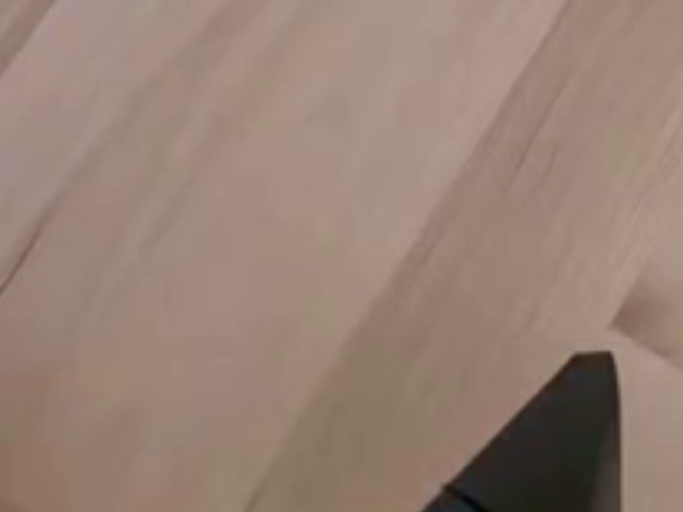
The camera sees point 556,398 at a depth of 91 mm.
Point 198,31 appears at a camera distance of 247 mm.
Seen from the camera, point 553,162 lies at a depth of 235 mm.
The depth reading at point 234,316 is 239 mm.
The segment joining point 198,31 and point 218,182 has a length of 34 mm.
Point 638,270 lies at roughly 230 mm from the camera.
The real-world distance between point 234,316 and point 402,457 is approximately 47 mm.
